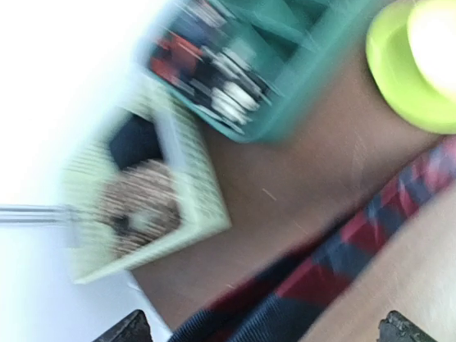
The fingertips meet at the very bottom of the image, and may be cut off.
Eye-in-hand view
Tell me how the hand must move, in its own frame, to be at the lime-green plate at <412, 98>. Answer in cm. right: 16.2cm; up: 6.9cm; forward: 21.8cm
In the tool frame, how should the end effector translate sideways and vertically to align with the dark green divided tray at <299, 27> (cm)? right: 4.7cm; up: 15.0cm
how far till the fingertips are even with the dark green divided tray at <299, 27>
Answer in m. approximately 0.331m
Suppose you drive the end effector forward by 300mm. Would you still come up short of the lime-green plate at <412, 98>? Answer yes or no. no
